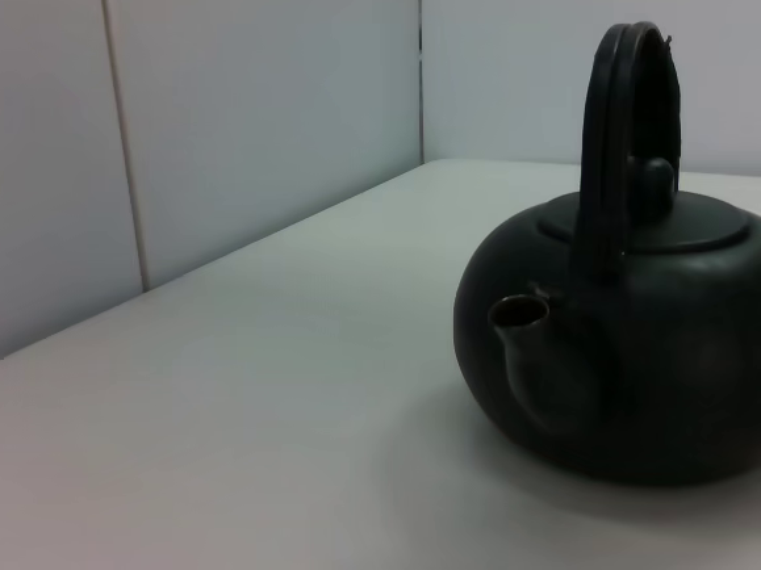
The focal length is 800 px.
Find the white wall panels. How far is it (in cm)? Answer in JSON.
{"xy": [184, 112], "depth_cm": 51.5}
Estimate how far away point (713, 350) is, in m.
0.249
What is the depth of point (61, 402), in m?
0.374
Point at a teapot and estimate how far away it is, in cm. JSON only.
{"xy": [617, 335], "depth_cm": 25.0}
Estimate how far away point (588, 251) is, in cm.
25.9
